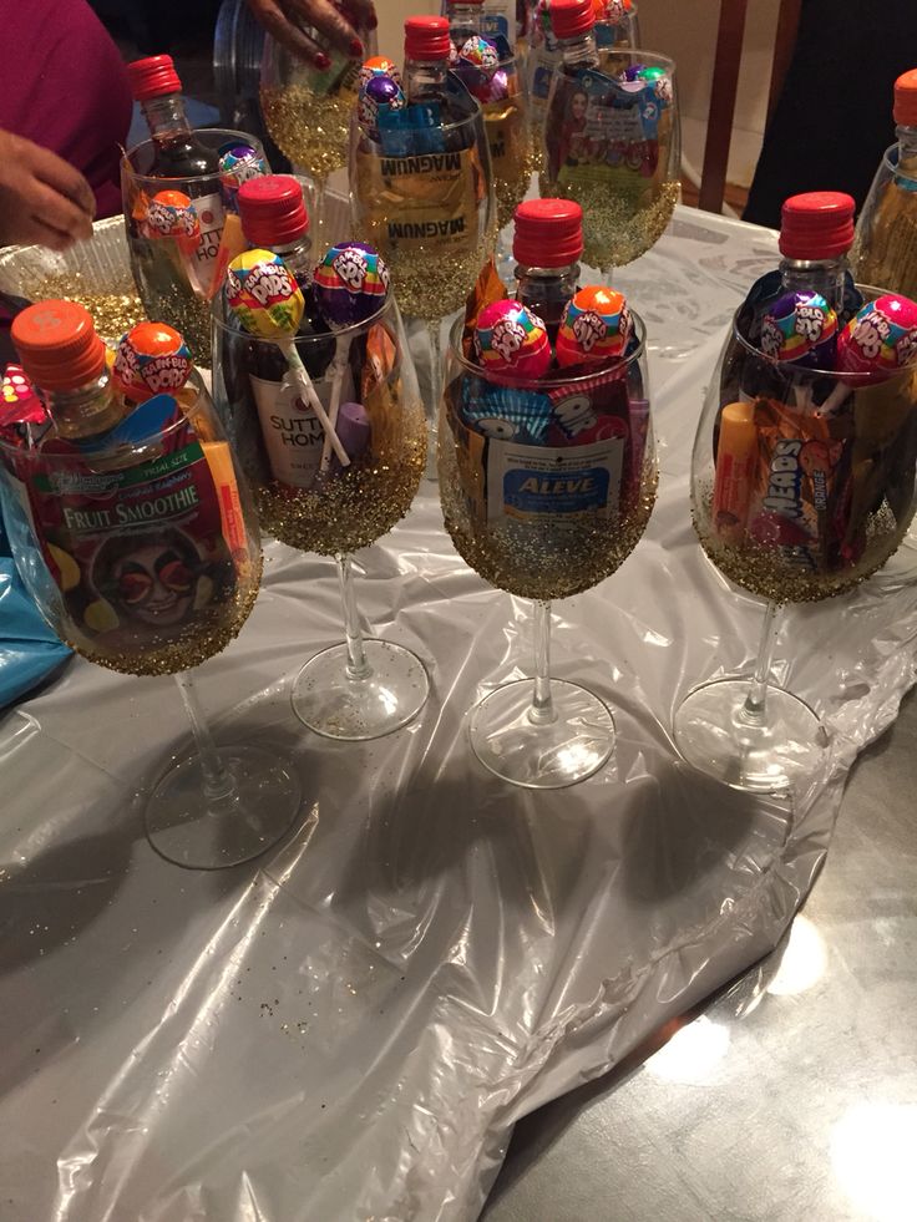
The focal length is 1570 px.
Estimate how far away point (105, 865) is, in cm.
67.2
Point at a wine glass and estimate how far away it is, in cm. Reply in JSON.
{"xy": [547, 531], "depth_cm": 60.3}
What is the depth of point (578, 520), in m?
0.601
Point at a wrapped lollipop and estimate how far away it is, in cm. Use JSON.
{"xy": [346, 307], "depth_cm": 60.9}
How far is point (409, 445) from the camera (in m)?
0.651
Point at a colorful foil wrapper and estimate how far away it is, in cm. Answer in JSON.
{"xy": [264, 294], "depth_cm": 58.5}
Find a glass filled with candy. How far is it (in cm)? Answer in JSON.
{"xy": [325, 449], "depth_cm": 61.8}
